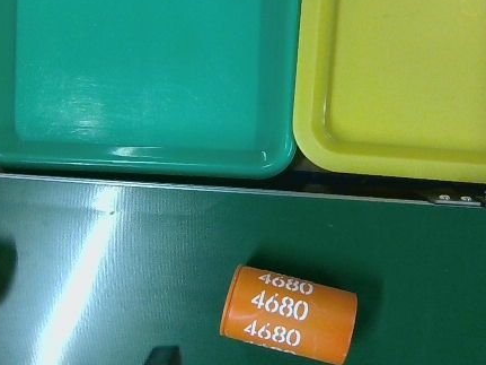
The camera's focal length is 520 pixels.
### The green tray near column 137, row 18 is the target. Which way does the yellow tray near column 478, row 35 have to move in the image to reach it, right or left?
A. left
B. right
A.

### Is the orange cylinder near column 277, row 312 positioned to the right of the end effector?
A. Yes
B. No
B.

### On the screen, to get to the orange cylinder, which vertical direction does the yellow tray near column 478, row 35 need to take?
A. up
B. down
B.

